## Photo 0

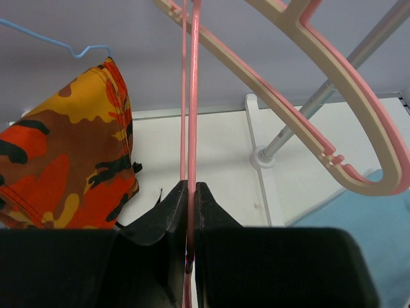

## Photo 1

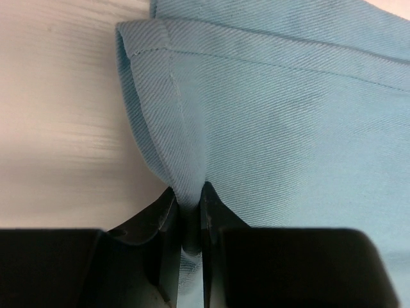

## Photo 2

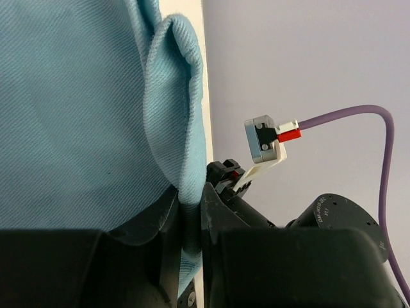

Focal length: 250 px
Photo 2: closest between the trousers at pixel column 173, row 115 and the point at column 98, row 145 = trousers at pixel column 173, row 115
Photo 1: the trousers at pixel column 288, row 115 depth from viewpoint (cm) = 14.4
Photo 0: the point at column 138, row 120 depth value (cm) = 60.9
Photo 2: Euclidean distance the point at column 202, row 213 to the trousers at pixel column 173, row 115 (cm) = 6.0
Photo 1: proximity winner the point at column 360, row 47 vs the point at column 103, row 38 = point at column 103, row 38
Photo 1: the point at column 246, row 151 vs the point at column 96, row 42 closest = point at column 96, row 42
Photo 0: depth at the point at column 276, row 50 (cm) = 55.4
